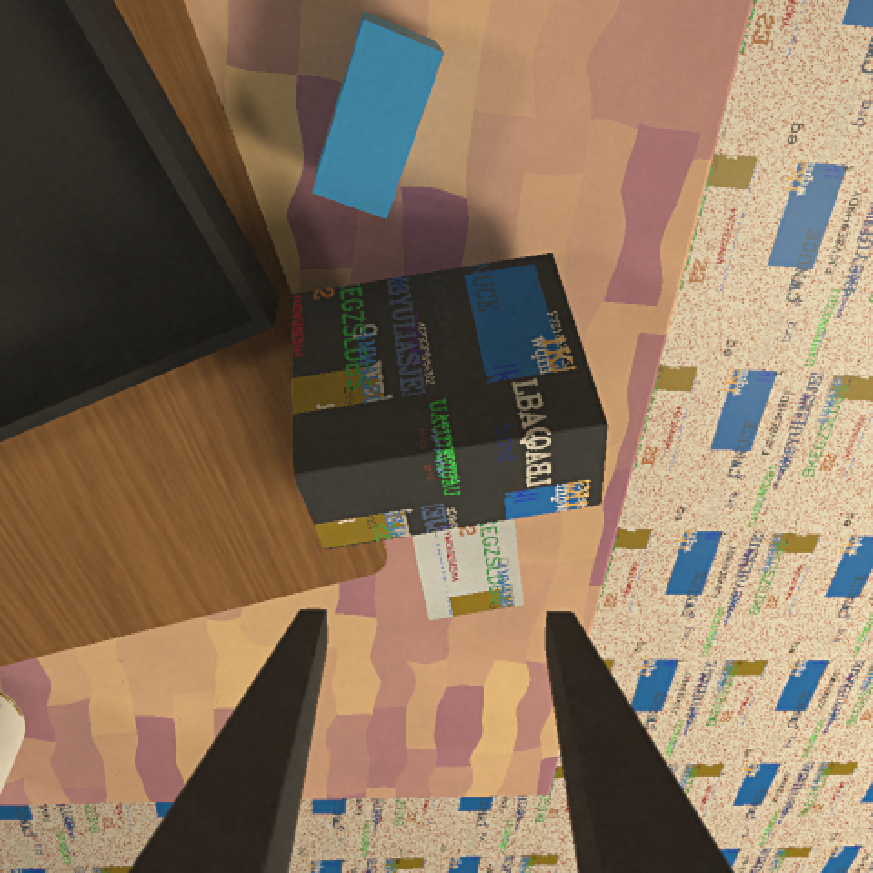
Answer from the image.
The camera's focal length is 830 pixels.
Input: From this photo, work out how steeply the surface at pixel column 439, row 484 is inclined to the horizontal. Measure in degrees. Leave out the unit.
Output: 20
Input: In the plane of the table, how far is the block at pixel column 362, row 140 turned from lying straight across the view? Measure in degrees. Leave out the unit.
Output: 69
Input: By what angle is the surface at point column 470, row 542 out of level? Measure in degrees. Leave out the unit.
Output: 0
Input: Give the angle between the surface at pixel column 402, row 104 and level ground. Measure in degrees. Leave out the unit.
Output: 0
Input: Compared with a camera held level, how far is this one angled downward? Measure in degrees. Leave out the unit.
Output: 58
